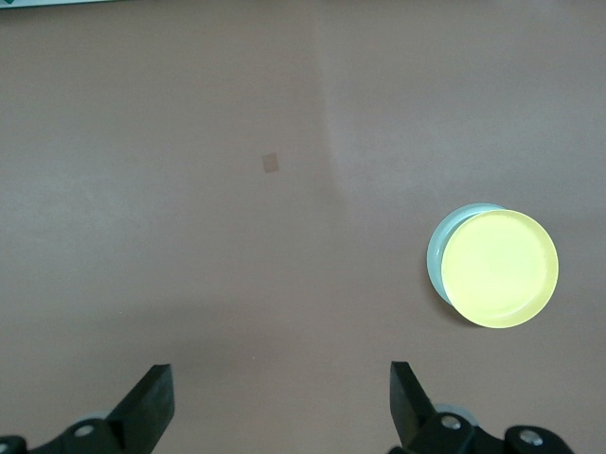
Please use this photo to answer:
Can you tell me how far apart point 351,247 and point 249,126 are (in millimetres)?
256

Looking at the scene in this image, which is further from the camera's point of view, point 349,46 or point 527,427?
point 349,46

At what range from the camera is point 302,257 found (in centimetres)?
59.6

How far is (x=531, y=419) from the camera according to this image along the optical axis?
60.3 centimetres

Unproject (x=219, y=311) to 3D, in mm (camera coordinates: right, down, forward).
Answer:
(-141, 131, 597)

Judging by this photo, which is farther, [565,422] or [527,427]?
[565,422]

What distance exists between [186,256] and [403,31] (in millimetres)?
508

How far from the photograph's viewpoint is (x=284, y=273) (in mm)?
596

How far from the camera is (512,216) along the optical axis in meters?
0.55

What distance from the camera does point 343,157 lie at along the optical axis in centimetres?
59.4

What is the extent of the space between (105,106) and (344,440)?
67.1 centimetres

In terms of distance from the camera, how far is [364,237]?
1.958 feet

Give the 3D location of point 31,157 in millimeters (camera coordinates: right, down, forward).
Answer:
(-445, -120, 590)

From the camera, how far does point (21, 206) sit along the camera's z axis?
0.59 m

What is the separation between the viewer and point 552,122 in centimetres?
59.6

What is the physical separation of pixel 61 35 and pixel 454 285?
29.04 inches

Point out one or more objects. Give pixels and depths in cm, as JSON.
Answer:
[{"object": "yellow plate", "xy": [500, 269], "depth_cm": 56.1}, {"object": "green plate", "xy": [436, 252], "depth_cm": 57.8}]
